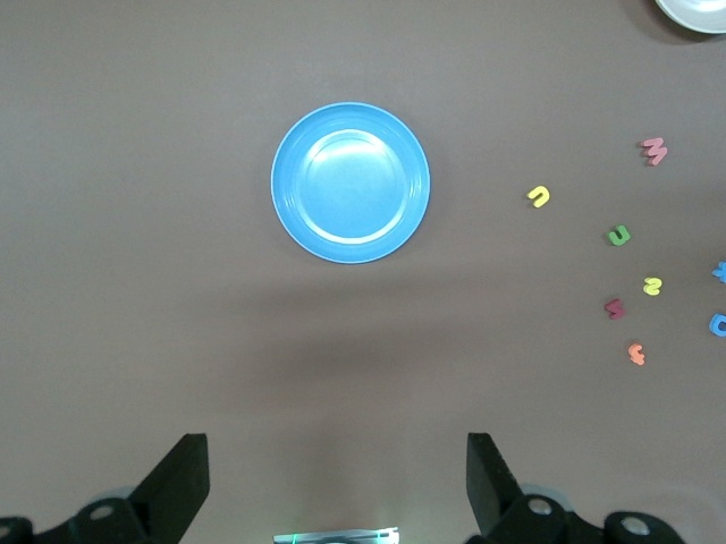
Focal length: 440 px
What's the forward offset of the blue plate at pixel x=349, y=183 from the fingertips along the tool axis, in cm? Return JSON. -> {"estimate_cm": 41.6}
